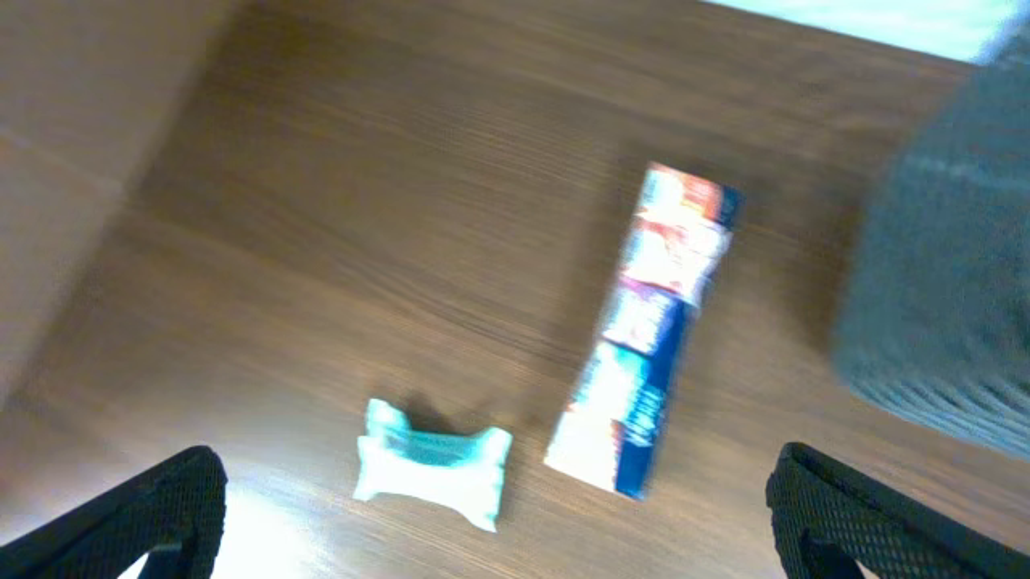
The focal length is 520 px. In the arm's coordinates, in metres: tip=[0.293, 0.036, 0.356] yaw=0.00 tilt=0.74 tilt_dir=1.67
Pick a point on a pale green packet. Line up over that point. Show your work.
Pale green packet: at (441, 468)
Spot straight below the gripper: (552, 450)
Gap right in the picture ~ -0.087 m
Gap up in the picture ~ -0.015 m
Picture right, in the arm's axes = (cos(yaw), sin(yaw)) = (cos(0.00), sin(0.00)) = (1.000, 0.000)
Picture up, in the arm's axes = (-sin(yaw), cos(yaw)) = (0.000, 1.000)
Move = gap right * picture right + gap up * picture up = -0.087 * (1.000, 0.000) + (-0.015) * (0.000, 1.000) = (-0.087, -0.015) m
Goal = tip + move = (0.293, 0.036) + (-0.087, -0.015) = (0.206, 0.021) m
Length of the move = sqrt((-0.087)**2 + (-0.015)**2) = 0.088 m
Already lined up (within 0.02 m)? 0.088 >= 0.02, so no
